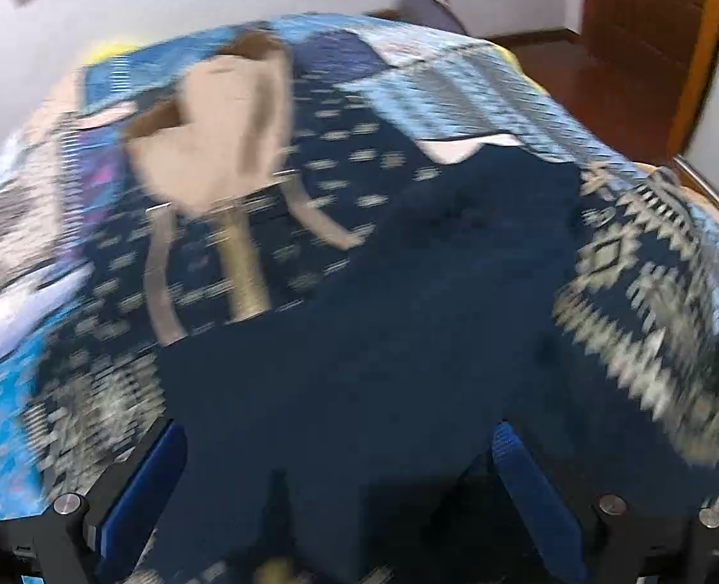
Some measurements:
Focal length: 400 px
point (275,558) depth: 153 millimeters
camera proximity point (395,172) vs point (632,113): Point (395,172)
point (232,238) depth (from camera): 217 millimeters
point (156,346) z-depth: 226 millimeters
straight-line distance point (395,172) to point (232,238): 107 millimeters
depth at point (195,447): 204 millimeters
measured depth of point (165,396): 220 millimeters
